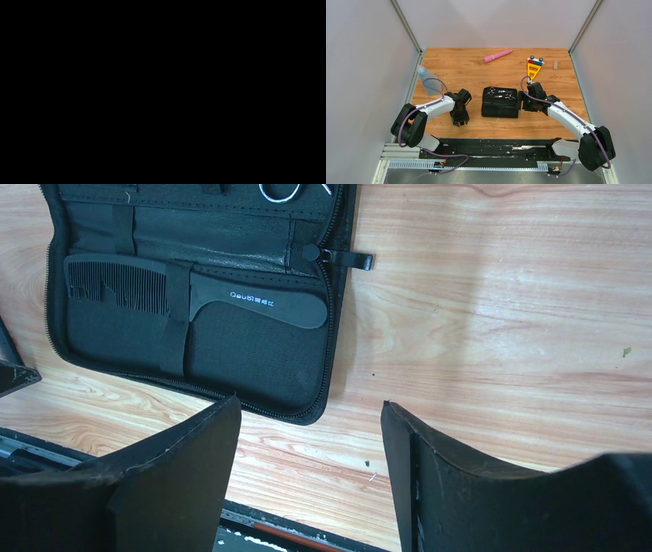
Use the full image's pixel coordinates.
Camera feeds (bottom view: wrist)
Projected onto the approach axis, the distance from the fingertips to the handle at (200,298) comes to 3 inches.
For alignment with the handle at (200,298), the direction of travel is left.
